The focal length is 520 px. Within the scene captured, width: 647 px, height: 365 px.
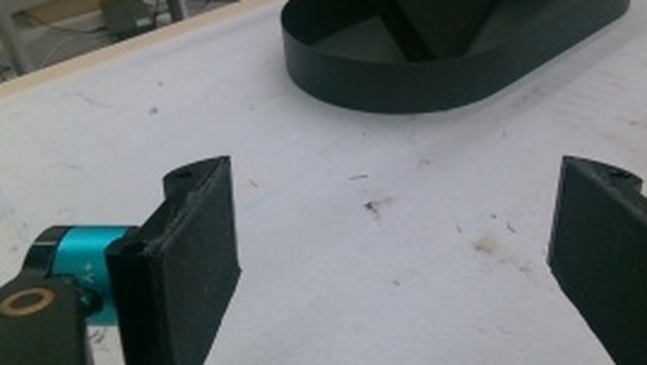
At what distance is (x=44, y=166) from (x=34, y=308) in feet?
0.774

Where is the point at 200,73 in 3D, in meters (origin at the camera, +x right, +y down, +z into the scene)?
(-0.080, -0.072, 0.348)

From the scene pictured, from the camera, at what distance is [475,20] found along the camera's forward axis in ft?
1.156

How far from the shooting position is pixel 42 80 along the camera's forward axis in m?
0.365

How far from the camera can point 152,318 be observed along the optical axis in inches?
2.93

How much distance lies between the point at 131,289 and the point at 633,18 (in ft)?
1.324

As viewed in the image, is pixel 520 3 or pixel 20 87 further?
pixel 520 3

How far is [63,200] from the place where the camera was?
252mm

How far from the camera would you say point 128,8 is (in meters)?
2.149

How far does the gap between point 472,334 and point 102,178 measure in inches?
7.52

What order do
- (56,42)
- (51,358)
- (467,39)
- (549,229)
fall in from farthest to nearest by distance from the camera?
(56,42)
(467,39)
(549,229)
(51,358)

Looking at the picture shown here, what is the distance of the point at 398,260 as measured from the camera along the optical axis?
203mm

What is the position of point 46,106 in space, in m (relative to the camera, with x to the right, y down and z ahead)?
(-0.170, -0.047, 0.330)

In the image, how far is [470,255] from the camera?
0.201 metres

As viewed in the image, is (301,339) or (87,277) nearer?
(87,277)

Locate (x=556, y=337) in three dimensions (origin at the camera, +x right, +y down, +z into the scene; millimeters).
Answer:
(78, 52, 169)

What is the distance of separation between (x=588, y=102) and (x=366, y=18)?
0.181m

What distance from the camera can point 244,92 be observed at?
32.1 centimetres

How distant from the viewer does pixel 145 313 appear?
7.5 cm

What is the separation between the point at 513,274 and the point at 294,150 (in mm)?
126

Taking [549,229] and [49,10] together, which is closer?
[549,229]

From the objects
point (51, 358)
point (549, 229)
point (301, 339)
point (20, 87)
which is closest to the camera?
point (51, 358)
